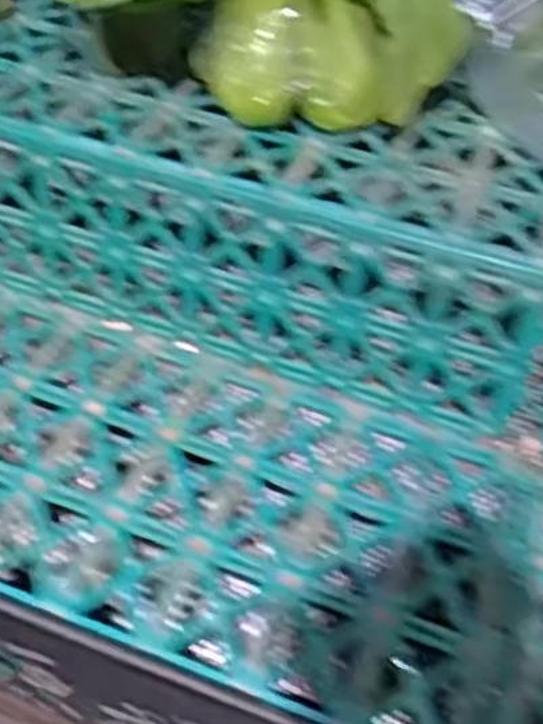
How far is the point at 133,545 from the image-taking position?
46.7 centimetres

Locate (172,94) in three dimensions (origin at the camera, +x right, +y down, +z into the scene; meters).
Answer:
(-0.057, -0.155, 0.569)

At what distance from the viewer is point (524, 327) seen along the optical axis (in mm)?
492

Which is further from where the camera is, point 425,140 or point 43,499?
point 425,140

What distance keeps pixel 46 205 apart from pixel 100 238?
0.115 feet

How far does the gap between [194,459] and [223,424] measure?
3.8 cm

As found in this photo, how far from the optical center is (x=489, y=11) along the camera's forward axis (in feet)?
1.759

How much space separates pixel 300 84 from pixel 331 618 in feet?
0.891

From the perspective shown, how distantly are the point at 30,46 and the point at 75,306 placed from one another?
6.43 inches

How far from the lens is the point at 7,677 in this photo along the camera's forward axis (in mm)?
465

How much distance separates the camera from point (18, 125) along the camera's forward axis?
0.521 meters

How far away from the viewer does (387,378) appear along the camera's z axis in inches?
21.67

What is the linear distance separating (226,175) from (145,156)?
44 mm

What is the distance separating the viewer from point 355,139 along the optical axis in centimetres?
55.9

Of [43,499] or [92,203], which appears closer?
[43,499]

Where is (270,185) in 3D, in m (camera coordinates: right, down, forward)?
(0.000, -0.090, 0.506)

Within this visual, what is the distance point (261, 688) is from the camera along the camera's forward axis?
0.417m

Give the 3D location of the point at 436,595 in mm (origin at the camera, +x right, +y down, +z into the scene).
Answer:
(75, 105, 468)

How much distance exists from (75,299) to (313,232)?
0.173m

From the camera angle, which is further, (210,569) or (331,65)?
(331,65)

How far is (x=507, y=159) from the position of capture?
56.0 centimetres
